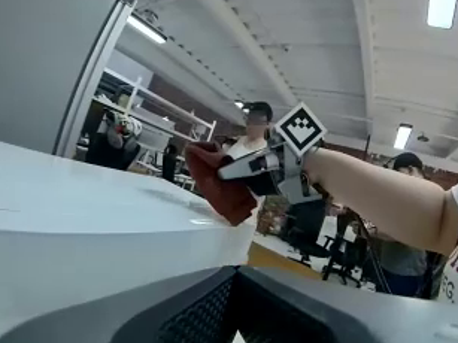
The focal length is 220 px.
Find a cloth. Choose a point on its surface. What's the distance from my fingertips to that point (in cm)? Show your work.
Where the fingertips would meet: at (246, 263), depth ≈ 11.0 cm
Cloth: at (231, 199), depth ≈ 37.3 cm
Forward = object depth − fingertip depth = 37.3 − 11.0 = 26.3 cm
Right of the fingertips ≈ -0.7 cm
Down from the fingertips ≈ 1.2 cm
Total distance = √(forward² + right² + down²) = √(26.3² + (-0.7)² + 1.2²) = 26.3 cm
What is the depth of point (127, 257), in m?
0.200
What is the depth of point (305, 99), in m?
4.113
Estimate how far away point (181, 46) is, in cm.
367.0
